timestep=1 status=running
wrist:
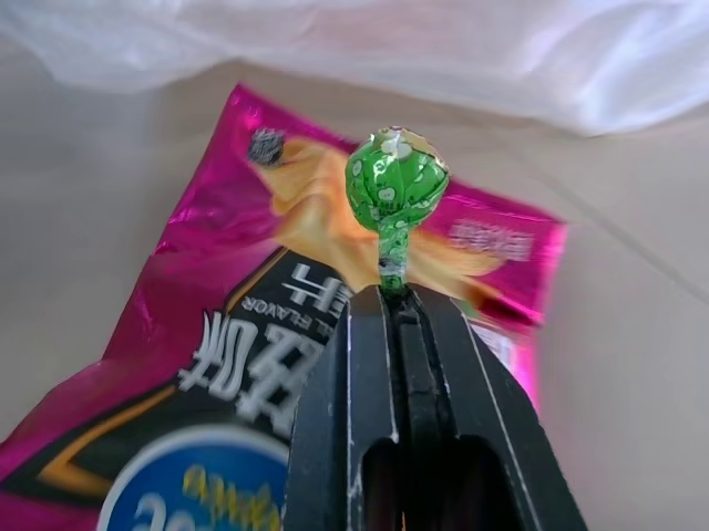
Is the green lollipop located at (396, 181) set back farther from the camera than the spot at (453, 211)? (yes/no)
no

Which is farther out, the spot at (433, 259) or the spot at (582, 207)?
the spot at (582, 207)

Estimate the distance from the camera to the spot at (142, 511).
85mm

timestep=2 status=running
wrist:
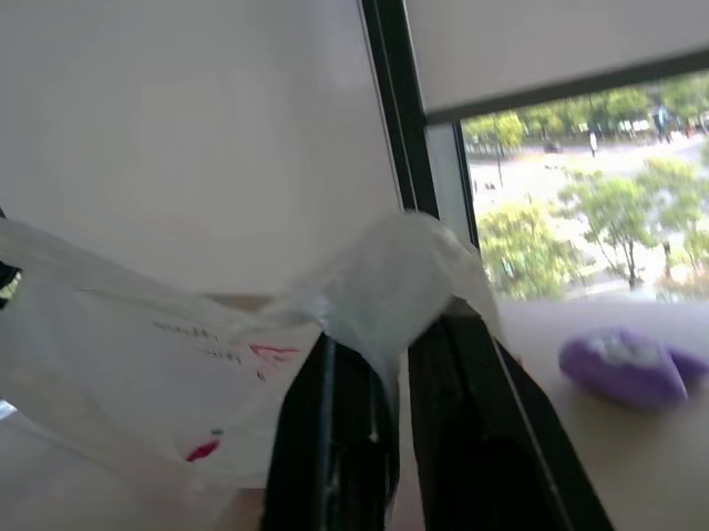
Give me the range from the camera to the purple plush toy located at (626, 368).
327mm

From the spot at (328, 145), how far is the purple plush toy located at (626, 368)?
631mm

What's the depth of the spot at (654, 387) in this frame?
308mm

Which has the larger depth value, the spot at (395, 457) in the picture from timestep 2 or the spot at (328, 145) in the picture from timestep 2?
the spot at (328, 145) in the picture from timestep 2

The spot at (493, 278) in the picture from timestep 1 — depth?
126mm

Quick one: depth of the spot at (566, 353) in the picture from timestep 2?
369mm

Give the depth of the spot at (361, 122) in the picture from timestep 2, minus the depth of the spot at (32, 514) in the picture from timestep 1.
709mm

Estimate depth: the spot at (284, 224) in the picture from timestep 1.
125mm

